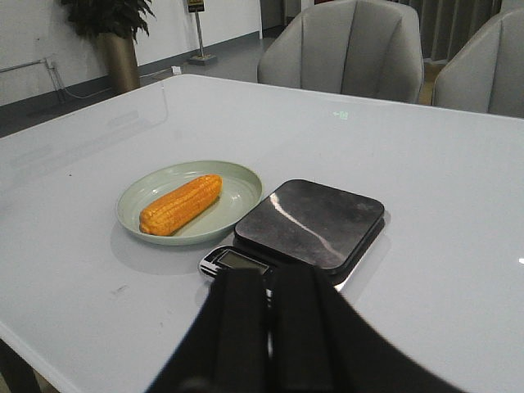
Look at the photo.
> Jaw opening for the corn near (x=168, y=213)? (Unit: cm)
Around 4.4 centimeters, I'd say.
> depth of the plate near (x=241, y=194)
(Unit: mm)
Roughly 574 millimeters.
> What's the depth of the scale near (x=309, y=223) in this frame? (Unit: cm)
Somewhere near 45.4 centimeters.
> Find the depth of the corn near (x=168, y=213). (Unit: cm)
Close to 49.1 centimeters.
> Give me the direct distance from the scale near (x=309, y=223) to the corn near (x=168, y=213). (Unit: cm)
approx 17.2 centimeters
